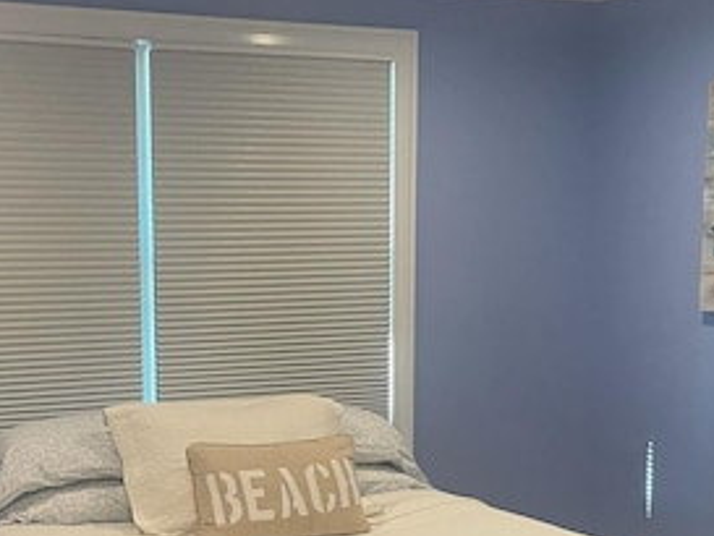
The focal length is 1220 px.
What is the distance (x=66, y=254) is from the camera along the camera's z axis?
3.72m

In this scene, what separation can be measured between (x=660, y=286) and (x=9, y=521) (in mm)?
2469

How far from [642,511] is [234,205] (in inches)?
73.7

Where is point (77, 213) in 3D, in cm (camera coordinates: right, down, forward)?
(-86, -17, 374)

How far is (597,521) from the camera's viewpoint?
473 cm

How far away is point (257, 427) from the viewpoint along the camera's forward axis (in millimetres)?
3340

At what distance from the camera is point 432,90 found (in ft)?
14.5

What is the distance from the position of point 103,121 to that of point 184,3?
47 cm

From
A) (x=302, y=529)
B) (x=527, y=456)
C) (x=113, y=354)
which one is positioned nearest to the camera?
(x=302, y=529)

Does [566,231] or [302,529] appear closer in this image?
[302,529]

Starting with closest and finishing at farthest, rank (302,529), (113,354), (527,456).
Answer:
(302,529) < (113,354) < (527,456)

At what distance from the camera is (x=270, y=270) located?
4095 mm

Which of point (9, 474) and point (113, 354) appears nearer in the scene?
point (9, 474)

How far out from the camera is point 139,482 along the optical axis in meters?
3.15

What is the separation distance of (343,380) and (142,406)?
41.4 inches

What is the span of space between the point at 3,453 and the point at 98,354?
2.01ft

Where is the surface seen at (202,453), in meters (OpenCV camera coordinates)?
(-0.39, 0.47, 3.07)

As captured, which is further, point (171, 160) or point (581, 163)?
point (581, 163)

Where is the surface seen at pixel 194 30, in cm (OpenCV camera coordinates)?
(-51, -74, 393)

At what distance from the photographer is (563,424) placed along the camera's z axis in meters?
4.71

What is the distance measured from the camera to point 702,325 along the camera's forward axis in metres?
4.31

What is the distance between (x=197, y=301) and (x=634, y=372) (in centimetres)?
166

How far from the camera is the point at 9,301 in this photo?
3617 millimetres
